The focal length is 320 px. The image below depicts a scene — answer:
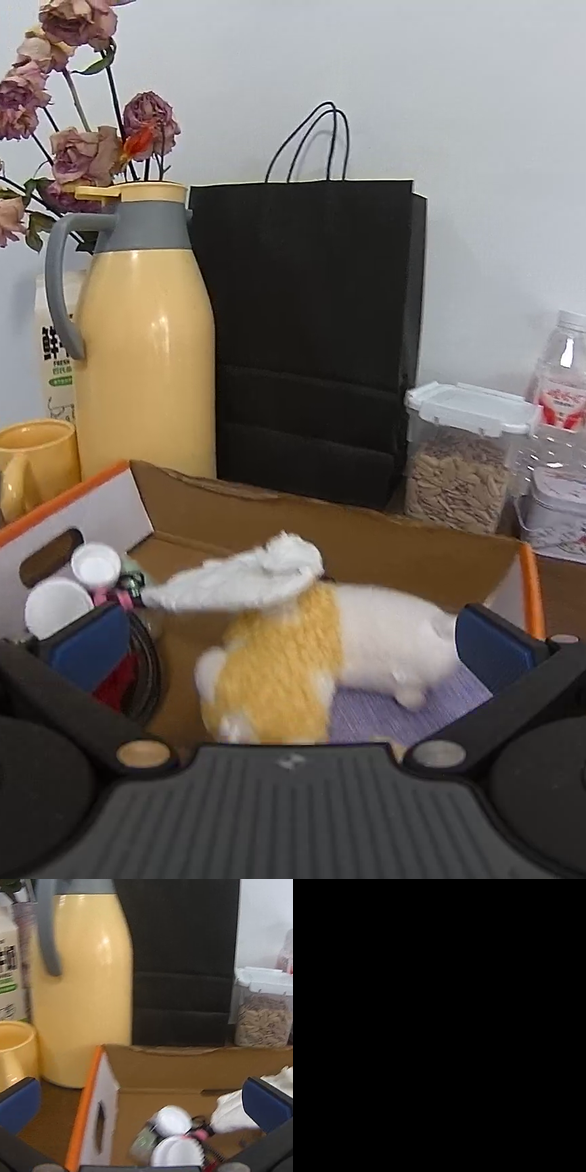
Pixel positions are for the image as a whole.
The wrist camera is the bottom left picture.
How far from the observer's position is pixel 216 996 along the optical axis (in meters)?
0.517

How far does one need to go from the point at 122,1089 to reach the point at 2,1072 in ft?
0.504

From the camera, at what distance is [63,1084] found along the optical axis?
412 mm

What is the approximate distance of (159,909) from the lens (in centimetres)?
47.6

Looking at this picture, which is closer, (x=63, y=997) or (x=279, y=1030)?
(x=63, y=997)

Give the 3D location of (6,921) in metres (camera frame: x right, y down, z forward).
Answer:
(-0.219, -0.161, 0.443)

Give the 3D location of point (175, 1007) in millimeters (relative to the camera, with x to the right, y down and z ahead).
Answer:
(48, -30, 528)

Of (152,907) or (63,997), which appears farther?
(152,907)

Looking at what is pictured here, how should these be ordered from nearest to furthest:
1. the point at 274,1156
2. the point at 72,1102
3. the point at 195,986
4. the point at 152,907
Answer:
the point at 274,1156 < the point at 72,1102 < the point at 152,907 < the point at 195,986

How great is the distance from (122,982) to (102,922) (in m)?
0.083

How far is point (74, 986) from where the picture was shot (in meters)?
0.364

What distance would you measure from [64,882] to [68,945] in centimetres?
7.7

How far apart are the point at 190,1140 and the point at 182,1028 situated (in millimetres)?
314

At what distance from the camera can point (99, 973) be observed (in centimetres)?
37.0

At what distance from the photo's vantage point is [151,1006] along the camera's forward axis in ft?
1.742

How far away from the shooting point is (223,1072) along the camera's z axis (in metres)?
0.402

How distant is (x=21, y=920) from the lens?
452 mm
